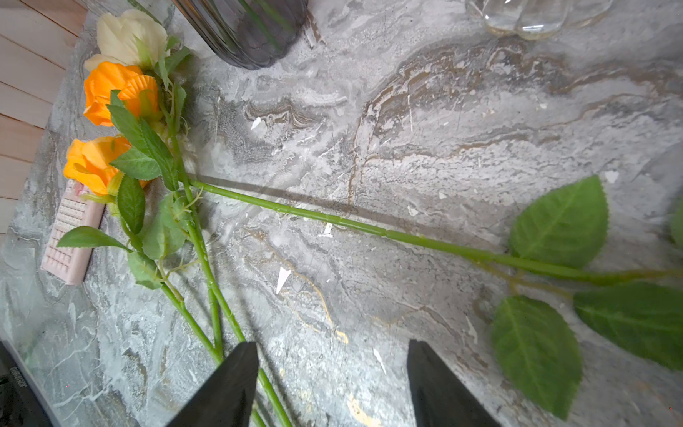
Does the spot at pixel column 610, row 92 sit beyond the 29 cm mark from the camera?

nope

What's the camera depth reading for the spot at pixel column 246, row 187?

around 22.5 cm

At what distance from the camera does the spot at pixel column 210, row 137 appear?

around 25.5 cm

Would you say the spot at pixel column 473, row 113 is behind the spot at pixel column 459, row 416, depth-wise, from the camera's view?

yep

